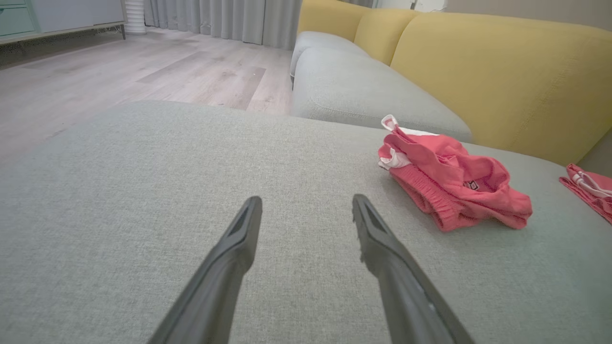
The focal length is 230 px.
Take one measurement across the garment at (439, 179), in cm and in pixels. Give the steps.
Actual size ≈ 19.2 cm
Endpoints: (379, 150), (526, 223)
Apparent size = √((526 − 379)² + (223 − 150)²) = 164 px
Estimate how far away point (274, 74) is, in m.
2.156
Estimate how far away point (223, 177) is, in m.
0.266
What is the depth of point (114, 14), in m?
2.154
